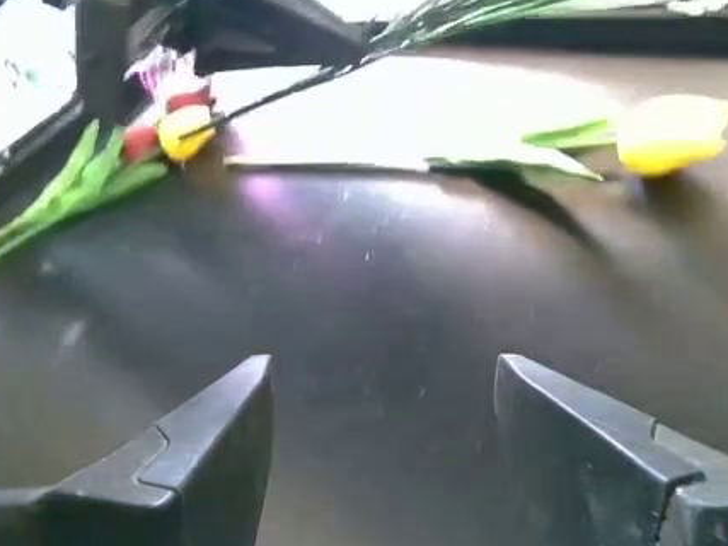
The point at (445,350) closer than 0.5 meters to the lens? Yes.
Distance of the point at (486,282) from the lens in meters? 0.274
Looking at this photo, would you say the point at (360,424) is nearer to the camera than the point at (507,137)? Yes.
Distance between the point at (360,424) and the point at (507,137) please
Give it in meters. 0.201
